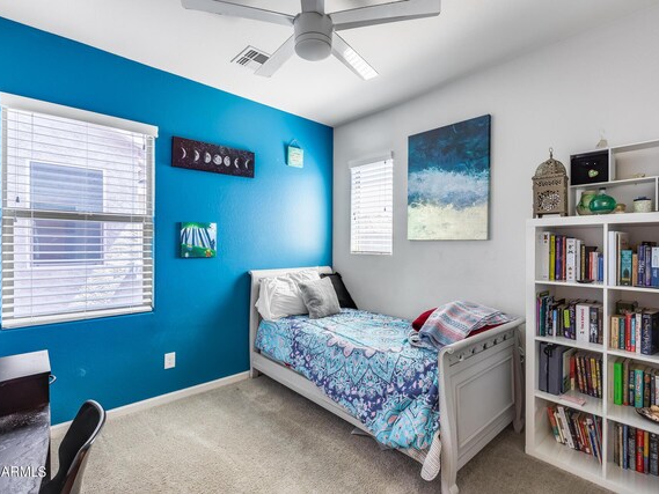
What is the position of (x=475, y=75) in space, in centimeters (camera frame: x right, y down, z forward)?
(112, -132, 263)

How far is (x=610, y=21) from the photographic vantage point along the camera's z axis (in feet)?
6.58

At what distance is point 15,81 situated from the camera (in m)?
2.15

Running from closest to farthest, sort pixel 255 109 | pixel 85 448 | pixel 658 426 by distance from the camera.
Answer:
pixel 85 448 → pixel 658 426 → pixel 255 109

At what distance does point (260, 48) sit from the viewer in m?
2.35

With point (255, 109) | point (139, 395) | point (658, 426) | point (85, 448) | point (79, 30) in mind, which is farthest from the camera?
point (255, 109)

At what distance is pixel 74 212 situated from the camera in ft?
7.71

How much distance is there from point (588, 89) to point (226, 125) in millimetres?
2701

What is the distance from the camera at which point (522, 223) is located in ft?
7.82

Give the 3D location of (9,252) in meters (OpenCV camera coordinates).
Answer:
(-1.96, 0.03, 2.15)

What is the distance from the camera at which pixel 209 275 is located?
298 centimetres

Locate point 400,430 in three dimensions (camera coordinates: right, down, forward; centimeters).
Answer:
(37, 96, 180)

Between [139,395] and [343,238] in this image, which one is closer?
[139,395]

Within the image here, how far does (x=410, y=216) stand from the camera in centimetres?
308

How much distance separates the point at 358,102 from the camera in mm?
3198

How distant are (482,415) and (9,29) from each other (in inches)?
144

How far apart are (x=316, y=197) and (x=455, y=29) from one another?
2.08 m

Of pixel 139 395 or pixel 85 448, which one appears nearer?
pixel 85 448

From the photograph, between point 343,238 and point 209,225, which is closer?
point 209,225

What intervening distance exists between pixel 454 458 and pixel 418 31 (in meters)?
2.40

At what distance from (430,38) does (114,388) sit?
10.6ft

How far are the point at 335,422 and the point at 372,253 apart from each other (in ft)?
5.28

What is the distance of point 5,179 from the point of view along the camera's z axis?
2.14 metres
